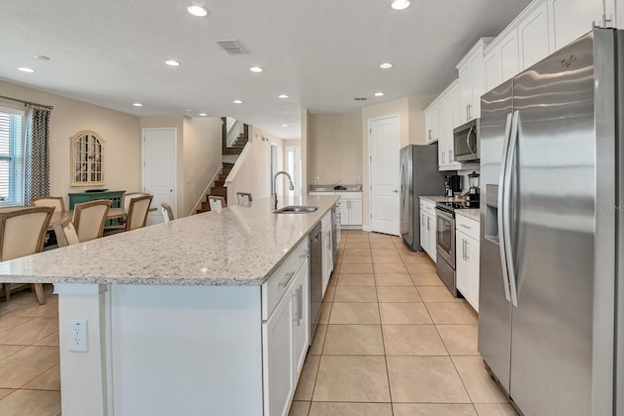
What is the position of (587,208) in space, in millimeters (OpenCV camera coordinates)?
(928, 2, 1135)

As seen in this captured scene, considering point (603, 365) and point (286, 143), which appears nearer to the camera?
point (603, 365)

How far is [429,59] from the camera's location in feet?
14.2

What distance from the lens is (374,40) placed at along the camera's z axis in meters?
3.68

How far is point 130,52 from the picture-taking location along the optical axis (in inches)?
157

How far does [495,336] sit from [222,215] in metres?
2.18

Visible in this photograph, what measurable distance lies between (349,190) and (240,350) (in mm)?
6802

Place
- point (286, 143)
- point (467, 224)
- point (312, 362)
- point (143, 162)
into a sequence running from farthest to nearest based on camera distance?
point (286, 143) → point (143, 162) → point (467, 224) → point (312, 362)

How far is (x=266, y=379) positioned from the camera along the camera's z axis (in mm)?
1156

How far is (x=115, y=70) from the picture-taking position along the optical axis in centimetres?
463

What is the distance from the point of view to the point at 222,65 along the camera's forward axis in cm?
445

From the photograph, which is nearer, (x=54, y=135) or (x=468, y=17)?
(x=468, y=17)

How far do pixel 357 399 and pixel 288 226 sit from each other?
1066 mm

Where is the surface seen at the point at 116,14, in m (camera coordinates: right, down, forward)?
(-1.79, -1.77, 3.09)

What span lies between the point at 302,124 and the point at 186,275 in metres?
6.76

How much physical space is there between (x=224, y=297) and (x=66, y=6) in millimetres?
3318

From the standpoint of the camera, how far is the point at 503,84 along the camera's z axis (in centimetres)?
167

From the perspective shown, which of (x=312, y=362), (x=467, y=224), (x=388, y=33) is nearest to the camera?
(x=312, y=362)

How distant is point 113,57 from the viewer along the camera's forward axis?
416 cm

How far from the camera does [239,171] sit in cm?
851

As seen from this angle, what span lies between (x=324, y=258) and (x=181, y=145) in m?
6.03

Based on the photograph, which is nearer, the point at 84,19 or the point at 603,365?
the point at 603,365

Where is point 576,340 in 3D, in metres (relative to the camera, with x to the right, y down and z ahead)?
(0.93, 0.47, 1.19)
